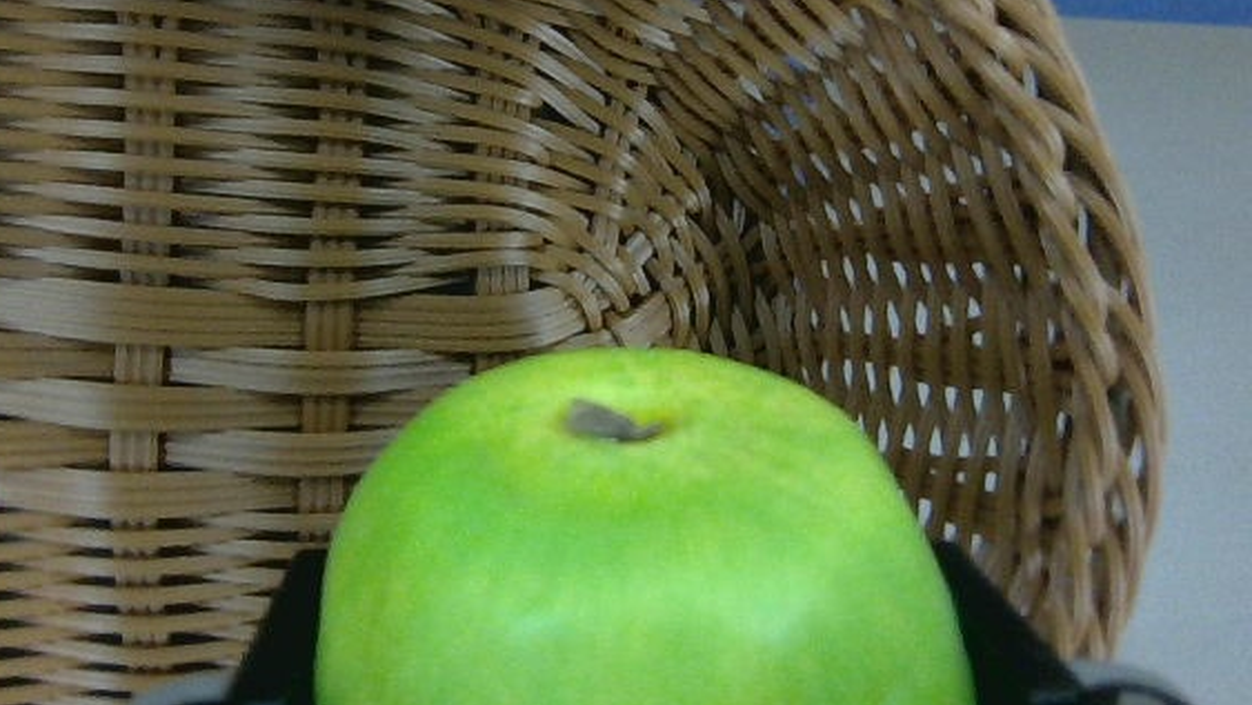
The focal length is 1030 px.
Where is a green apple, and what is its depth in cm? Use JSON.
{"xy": [612, 541], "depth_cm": 12.5}
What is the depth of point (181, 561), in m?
0.197
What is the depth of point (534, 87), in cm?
20.3
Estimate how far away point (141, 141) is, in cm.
18.9
